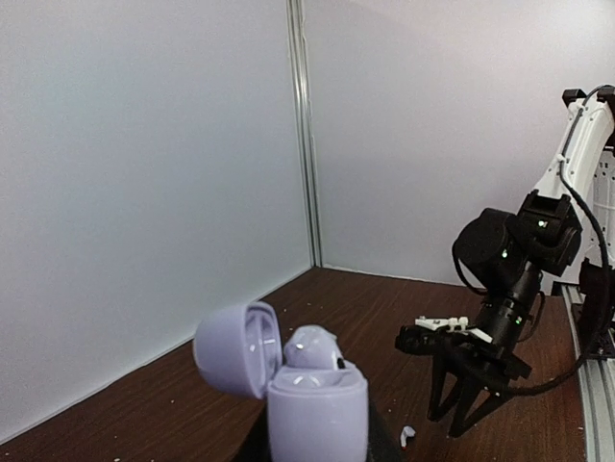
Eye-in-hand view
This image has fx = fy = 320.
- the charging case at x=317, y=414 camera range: 5 centimetres
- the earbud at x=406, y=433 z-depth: 35 centimetres
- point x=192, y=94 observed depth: 61 centimetres
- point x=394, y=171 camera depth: 84 centimetres
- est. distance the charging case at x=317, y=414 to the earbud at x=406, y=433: 38 centimetres
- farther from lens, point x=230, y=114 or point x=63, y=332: Point x=230, y=114
